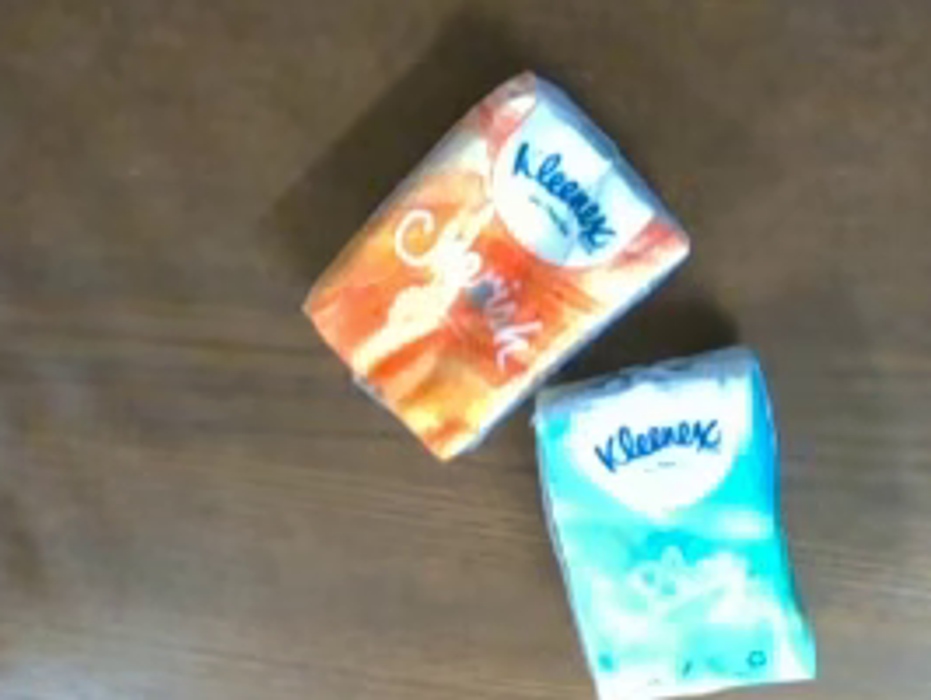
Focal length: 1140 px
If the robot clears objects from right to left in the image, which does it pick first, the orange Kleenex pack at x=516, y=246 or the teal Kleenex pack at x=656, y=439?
the teal Kleenex pack
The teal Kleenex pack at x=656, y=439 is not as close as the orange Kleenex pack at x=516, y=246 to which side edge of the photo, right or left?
left
